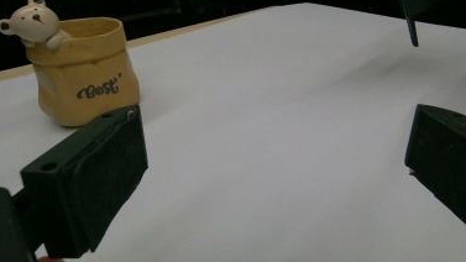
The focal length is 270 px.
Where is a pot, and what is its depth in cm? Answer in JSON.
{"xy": [84, 77], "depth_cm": 22.0}
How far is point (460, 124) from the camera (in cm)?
6.7
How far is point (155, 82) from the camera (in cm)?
31.3
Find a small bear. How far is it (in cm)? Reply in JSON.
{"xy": [33, 21], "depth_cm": 18.5}
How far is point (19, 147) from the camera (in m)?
0.216
